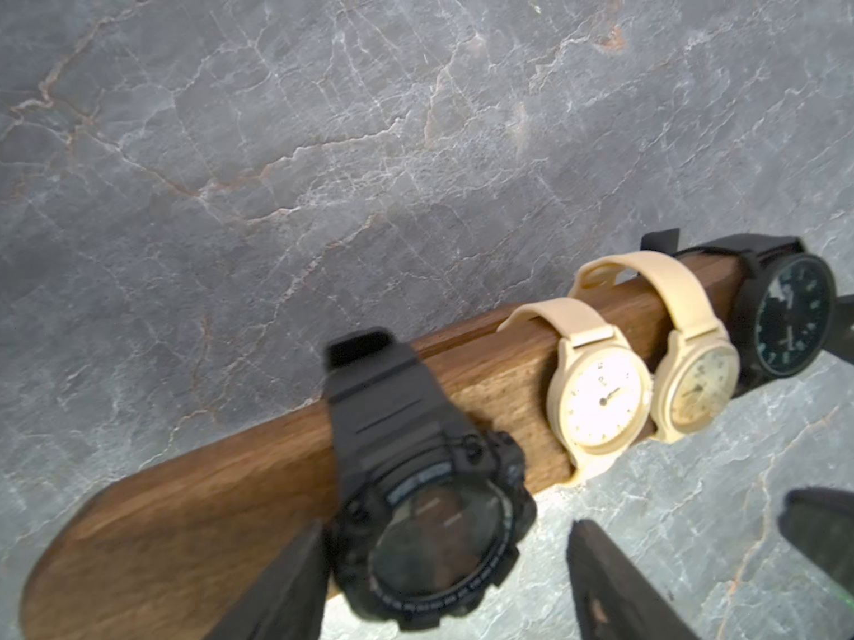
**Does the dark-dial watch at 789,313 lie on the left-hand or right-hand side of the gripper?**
I'd say right.

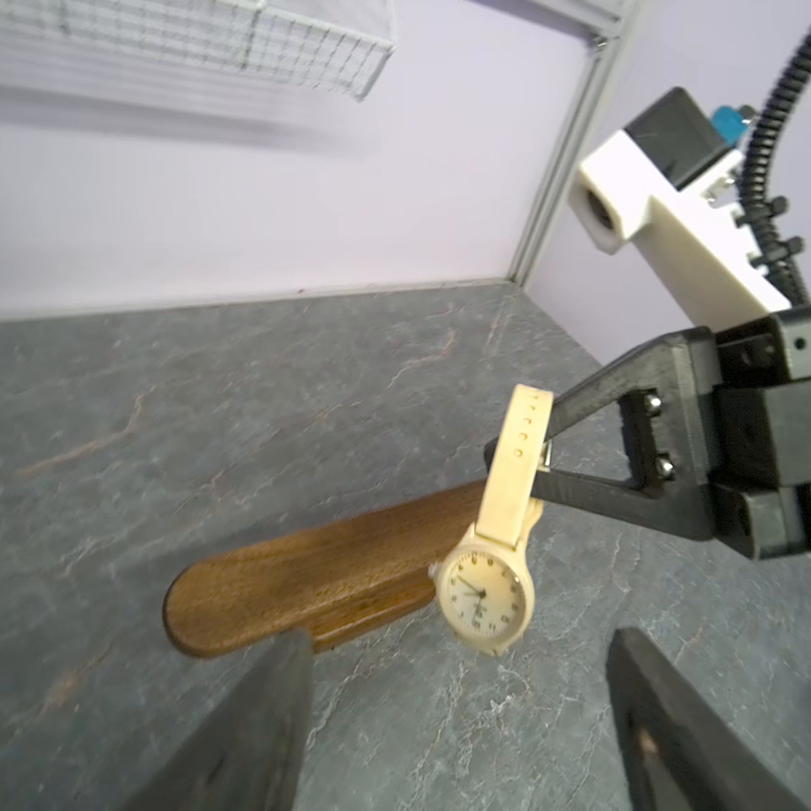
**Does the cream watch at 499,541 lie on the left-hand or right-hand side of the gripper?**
I'd say right.

